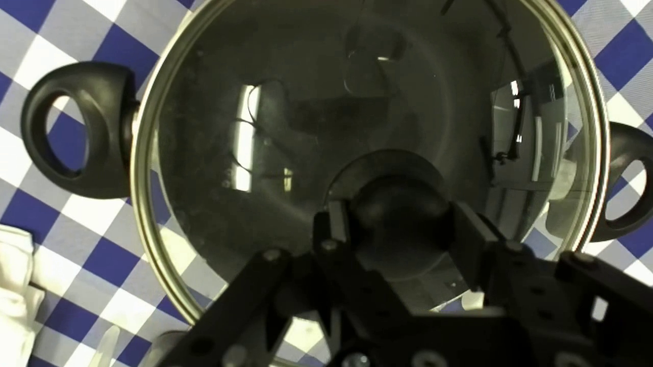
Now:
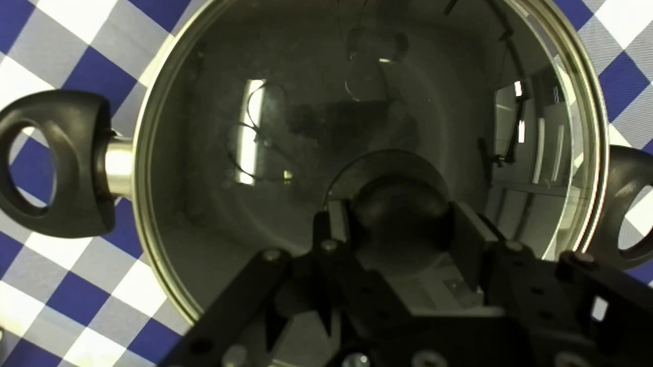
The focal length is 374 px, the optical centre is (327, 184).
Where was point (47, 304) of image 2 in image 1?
[83, 266]
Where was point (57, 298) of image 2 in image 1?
[92, 262]
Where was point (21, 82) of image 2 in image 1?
[51, 57]
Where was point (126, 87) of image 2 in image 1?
[149, 62]
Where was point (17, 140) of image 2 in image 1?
[51, 111]
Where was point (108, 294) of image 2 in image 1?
[138, 258]
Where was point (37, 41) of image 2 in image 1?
[65, 19]
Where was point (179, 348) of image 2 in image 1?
on the gripper
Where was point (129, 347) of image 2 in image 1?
[159, 307]
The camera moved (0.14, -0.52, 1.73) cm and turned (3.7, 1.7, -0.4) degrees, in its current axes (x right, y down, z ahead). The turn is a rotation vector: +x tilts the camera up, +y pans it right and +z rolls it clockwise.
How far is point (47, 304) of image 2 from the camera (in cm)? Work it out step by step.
Match in image 1: (83, 266)
Lens distortion: small
Without the rotation = (83, 266) rotated by (-3.7, -1.7, 0.4) degrees = (62, 292)
Shift in x = 62 - 47 = 15 px
Pixels from centre = 62 - 327 = -265 px
Depth = (focal length × move right - pixels from centre × move ahead) / shift = (374 × 0.14 - (-265) × 1.73) / 15 = (52.36 - (-458.45)) / 15 = 510.81 / 15 = 34.1 cm
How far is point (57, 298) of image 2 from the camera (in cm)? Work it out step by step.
Match in image 1: (92, 262)
Lens distortion: small
Without the rotation = (92, 262) rotated by (-3.7, -1.7, 0.4) degrees = (72, 288)
Shift in x = 72 - 57 = 15 px
Pixels from centre = 72 - 327 = -255 px
Depth = (focal length × move right - pixels from centre × move ahead) / shift = (374 × 0.14 - (-255) × 1.73) / 15 = (52.36 - (-441.15)) / 15 = 493.51 / 15 = 32.9 cm
